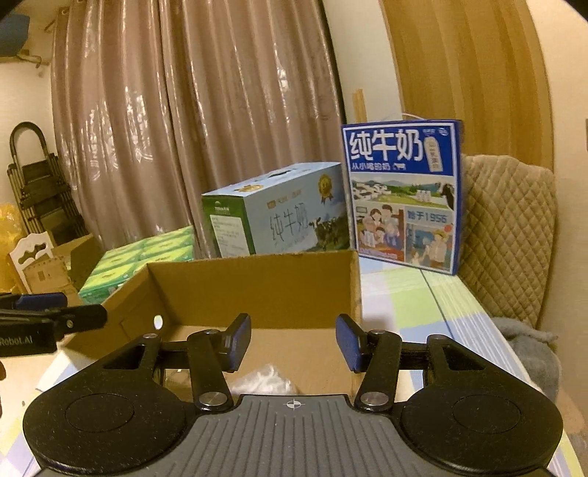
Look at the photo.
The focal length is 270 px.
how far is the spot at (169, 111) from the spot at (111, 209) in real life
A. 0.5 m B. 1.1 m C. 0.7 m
C
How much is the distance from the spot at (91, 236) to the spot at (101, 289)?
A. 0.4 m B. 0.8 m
B
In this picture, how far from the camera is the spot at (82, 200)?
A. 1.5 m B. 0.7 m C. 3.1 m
A
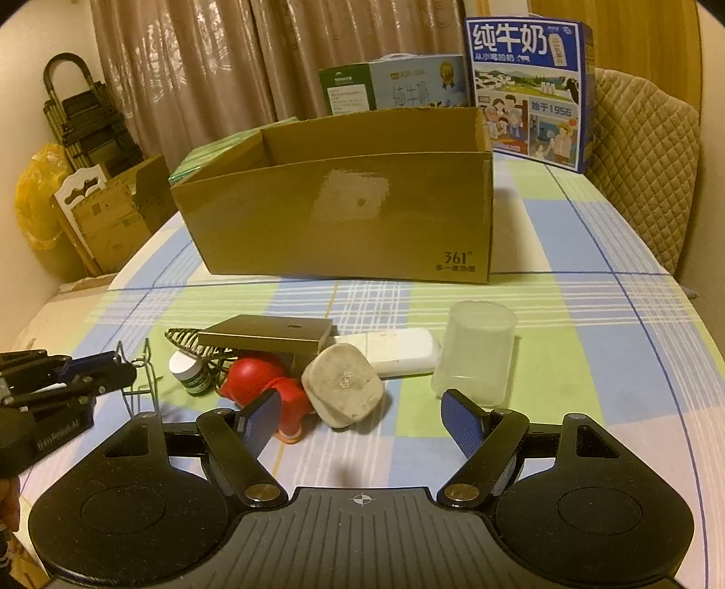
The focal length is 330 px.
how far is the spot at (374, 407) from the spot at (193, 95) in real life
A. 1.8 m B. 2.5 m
A
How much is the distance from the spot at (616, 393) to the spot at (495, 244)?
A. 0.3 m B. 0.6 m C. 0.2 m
C
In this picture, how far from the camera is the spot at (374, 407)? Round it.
0.2 m.
